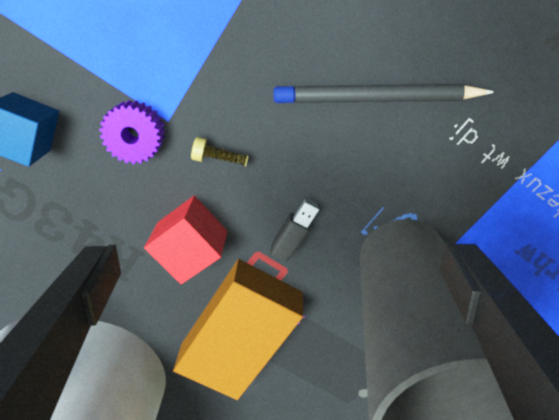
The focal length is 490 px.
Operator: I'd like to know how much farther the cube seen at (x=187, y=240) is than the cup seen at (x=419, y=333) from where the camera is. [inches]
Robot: Approx. 2.6in
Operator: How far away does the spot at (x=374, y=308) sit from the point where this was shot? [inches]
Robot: Approx. 8.1in
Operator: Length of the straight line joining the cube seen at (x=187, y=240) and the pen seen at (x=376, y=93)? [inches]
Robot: Approx. 4.4in
